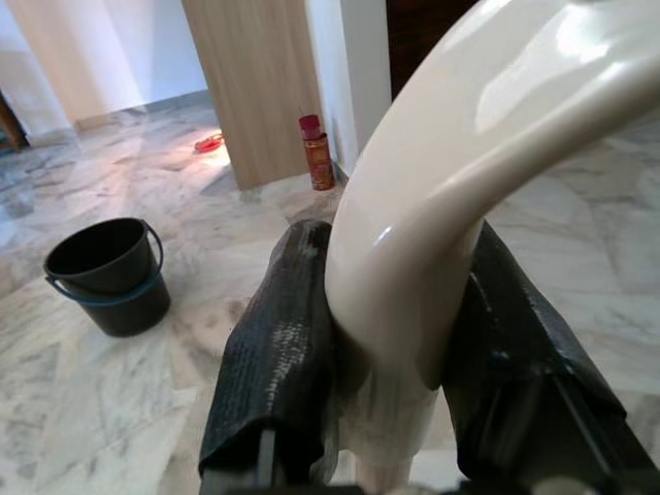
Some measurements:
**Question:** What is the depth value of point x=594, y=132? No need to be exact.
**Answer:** approx. 0.07 meters

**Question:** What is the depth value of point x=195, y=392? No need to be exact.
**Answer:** approx. 1.04 meters

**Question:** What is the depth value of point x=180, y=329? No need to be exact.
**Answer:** approx. 1.24 meters

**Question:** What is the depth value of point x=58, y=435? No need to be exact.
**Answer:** approx. 1.00 meters

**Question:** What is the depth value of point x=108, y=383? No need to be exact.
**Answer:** approx. 1.11 meters

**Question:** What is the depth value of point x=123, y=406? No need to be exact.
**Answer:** approx. 1.04 meters

